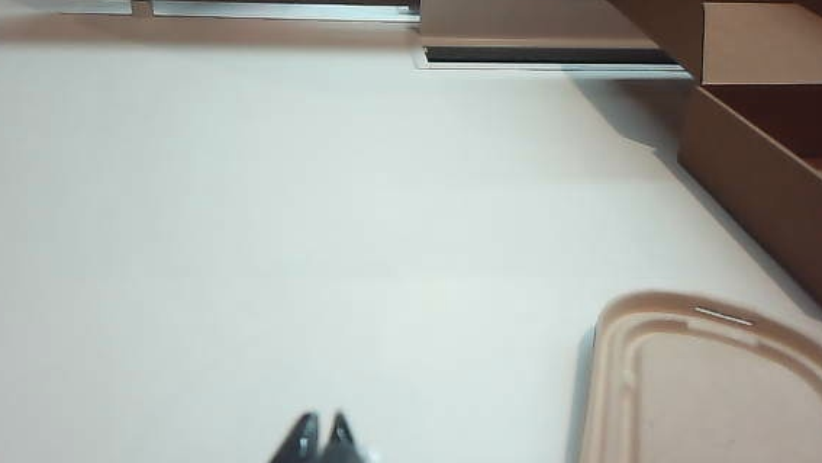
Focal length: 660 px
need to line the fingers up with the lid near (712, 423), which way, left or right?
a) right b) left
a)
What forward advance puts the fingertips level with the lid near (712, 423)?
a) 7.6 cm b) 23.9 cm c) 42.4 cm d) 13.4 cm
d)
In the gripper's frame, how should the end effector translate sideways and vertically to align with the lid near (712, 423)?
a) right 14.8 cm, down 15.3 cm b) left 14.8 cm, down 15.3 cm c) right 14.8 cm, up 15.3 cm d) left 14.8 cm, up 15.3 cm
a)
